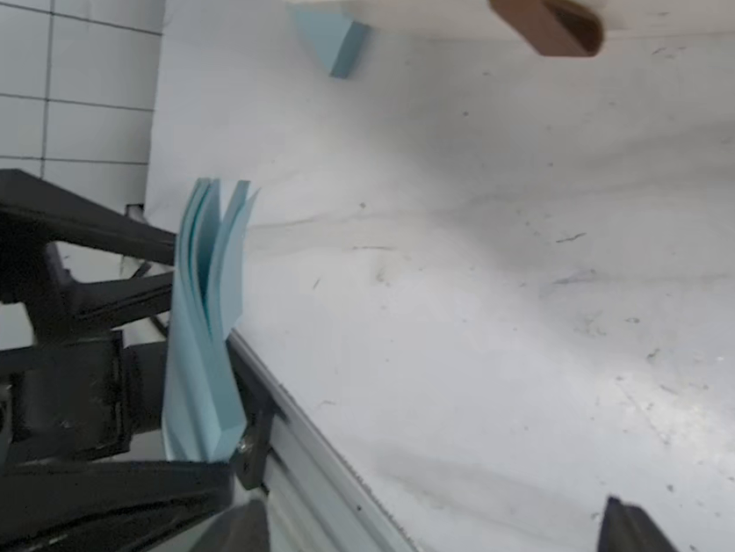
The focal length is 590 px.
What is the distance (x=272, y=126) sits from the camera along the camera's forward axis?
429 millimetres

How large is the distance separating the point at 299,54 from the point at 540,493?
295mm

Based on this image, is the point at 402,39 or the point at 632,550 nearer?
the point at 632,550

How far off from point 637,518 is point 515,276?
0.166 metres

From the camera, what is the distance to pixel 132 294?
0.220m

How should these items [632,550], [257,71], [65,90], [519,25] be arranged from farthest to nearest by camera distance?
[65,90], [257,71], [519,25], [632,550]

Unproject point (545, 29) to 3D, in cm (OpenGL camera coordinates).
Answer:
(5.5, 7.1, -16.9)

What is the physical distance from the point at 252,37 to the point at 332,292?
21.3 cm

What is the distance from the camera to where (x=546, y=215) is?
0.761ft

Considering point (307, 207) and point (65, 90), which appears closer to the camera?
point (307, 207)

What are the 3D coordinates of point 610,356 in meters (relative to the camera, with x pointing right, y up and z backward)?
(0.089, -0.027, -0.211)

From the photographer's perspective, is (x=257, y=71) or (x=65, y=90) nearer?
(x=257, y=71)

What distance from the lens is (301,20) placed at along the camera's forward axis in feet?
1.248

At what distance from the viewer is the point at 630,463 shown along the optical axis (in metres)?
0.208

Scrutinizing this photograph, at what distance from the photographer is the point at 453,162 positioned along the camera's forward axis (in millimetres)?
275

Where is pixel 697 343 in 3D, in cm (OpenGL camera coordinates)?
(10.8, -2.0, -18.4)

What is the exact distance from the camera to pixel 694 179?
0.181 m

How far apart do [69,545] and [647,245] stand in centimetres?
18.6

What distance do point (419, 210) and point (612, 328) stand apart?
11.9cm

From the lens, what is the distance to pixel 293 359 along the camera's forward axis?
0.411m

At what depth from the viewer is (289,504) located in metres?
0.418

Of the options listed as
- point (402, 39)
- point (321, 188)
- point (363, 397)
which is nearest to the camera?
point (402, 39)

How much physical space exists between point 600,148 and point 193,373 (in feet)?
0.510
